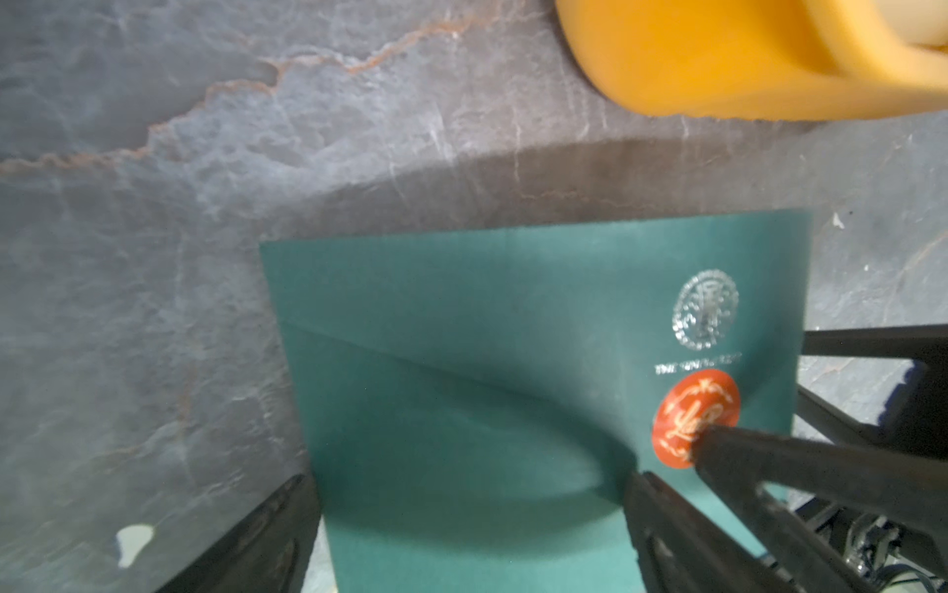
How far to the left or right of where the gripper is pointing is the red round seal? About 0.066 m to the right.
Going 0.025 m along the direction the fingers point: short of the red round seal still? no
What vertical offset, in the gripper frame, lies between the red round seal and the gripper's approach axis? Looks like 0.014 m up.
